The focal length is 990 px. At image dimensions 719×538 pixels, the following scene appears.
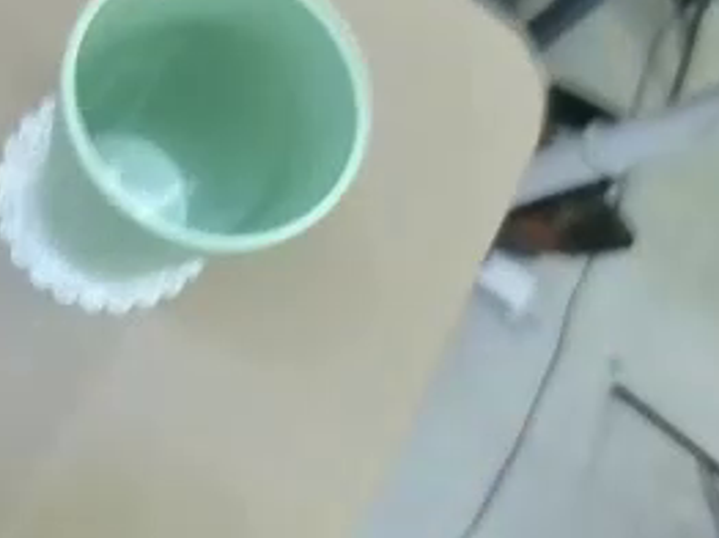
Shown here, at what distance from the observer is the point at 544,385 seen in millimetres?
1619

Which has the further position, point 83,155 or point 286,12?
point 286,12

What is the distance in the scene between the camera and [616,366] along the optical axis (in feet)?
5.539

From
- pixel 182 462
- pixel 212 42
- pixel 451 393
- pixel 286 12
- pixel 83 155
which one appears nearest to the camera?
pixel 83 155

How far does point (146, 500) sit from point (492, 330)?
122.2 cm

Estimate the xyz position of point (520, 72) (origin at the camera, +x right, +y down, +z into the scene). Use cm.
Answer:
(8.6, -10.3, 51.5)

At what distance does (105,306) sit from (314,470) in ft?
0.386

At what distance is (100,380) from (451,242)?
0.181 metres

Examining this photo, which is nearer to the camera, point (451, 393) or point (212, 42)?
point (212, 42)

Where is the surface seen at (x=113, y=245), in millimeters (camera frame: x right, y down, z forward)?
(-77, -8, 308)

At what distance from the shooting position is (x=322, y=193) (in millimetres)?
284

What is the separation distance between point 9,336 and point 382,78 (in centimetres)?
21.5

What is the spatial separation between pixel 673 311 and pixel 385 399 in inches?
55.98

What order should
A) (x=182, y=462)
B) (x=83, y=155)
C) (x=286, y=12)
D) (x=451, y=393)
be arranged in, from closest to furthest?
(x=83, y=155) < (x=286, y=12) < (x=182, y=462) < (x=451, y=393)

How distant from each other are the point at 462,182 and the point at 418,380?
0.100 m

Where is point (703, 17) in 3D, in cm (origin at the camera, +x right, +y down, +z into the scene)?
(70.2, -50.4, 188.7)

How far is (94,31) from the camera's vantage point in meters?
0.273

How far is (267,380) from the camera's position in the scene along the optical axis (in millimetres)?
431

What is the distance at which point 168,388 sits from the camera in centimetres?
41.2

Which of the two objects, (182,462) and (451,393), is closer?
(182,462)

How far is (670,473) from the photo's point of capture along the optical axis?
1.719 m

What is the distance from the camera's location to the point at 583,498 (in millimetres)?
1630

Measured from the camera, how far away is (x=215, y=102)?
1.194 ft
